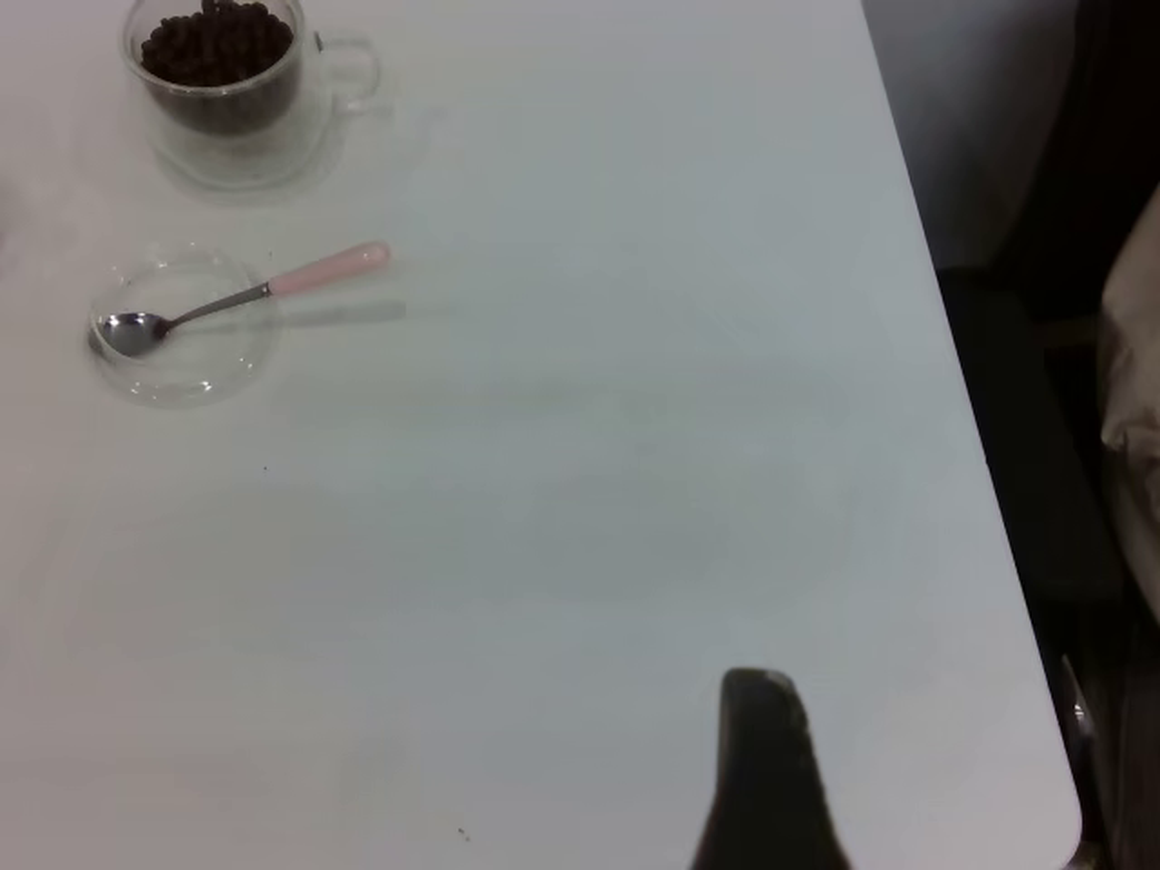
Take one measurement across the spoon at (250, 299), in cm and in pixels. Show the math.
Actual size ≈ 14.0 cm
Endpoints: (105, 340), (386, 262)
Size in pixels = √((386 - 105)² + (340 - 262)²) = 292 px
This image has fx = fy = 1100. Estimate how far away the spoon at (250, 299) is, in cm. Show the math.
Depth = focal length × actual size / size in pixels = 1100 × 14.0 / 292 = 52.7 cm
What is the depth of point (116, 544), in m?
0.491
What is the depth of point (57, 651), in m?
0.467
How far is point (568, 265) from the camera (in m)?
0.576
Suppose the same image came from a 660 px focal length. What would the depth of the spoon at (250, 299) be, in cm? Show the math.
Depth = focal length × actual size / size in pixels = 660 × 14.0 / 292 = 31.6 cm
